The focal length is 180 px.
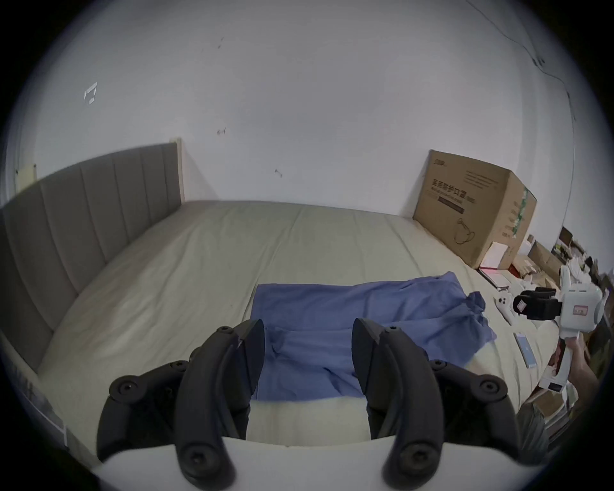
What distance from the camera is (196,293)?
0.36 meters

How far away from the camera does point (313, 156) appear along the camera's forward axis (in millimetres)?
906

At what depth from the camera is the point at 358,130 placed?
33.22 inches

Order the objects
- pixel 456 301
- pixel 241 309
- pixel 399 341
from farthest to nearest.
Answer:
1. pixel 456 301
2. pixel 241 309
3. pixel 399 341

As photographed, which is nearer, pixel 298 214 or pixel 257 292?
pixel 257 292

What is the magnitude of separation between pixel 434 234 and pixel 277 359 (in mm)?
1066

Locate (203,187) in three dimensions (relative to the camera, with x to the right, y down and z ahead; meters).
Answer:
(-0.610, -0.348, 0.920)

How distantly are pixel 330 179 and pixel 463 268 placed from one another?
2.691ft

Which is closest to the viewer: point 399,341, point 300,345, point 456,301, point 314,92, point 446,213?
point 399,341

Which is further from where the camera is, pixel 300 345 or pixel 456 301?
pixel 456 301

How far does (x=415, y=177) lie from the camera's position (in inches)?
39.35

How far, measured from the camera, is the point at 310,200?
3.388 feet

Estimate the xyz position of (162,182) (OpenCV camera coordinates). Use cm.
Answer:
(-70.3, -31.1, 66.4)

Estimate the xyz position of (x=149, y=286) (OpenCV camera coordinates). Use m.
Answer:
(-0.401, 0.102, 0.340)

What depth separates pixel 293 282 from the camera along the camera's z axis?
0.44 m

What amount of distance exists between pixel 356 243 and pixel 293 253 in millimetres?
250

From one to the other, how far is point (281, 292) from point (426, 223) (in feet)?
3.40

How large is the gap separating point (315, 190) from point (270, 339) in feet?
2.84

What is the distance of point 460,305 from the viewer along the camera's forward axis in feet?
1.25

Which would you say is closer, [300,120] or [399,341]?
[399,341]

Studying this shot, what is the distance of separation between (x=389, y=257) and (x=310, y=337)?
428 mm

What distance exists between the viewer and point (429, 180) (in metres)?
0.96

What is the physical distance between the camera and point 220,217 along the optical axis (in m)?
0.74
